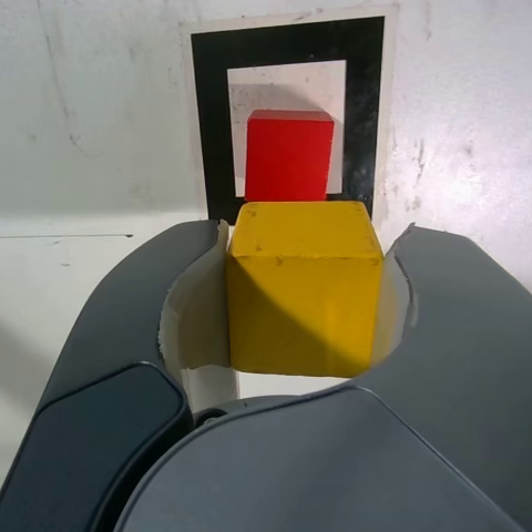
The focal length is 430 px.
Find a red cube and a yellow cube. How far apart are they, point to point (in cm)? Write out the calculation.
Red cube: at (288, 141), depth ~ 20.4 cm
Yellow cube: at (305, 261), depth ~ 10.5 cm
Offset in the image plane ~ 5.9 cm
Depth offset = 20.4 - 10.5 = 9.9 cm
Straight-line distance = sqrt(offset in the image plane**2 + depth offset**2) = sqrt(5.9**2 + 9.9**2) = 11.5 cm
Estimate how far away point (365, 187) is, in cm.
24.8
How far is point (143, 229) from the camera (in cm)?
27.7
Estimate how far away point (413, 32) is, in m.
0.21
